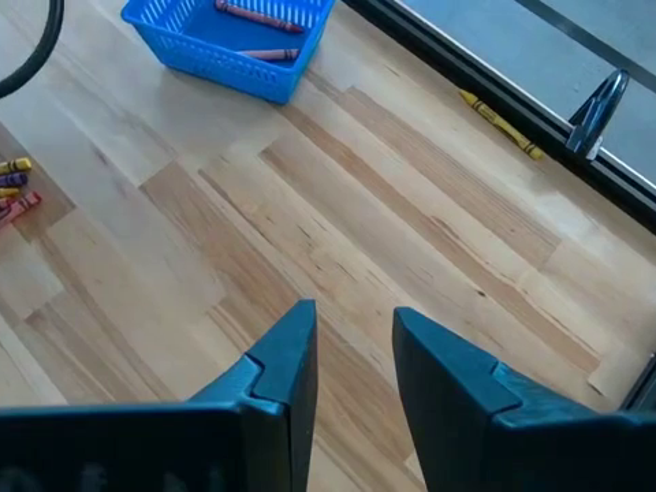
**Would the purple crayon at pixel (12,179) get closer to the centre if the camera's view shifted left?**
Yes

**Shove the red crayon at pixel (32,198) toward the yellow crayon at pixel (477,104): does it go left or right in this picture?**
Right

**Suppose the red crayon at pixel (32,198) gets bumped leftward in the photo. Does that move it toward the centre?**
No

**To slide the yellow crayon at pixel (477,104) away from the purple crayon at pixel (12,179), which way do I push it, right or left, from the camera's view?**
Right

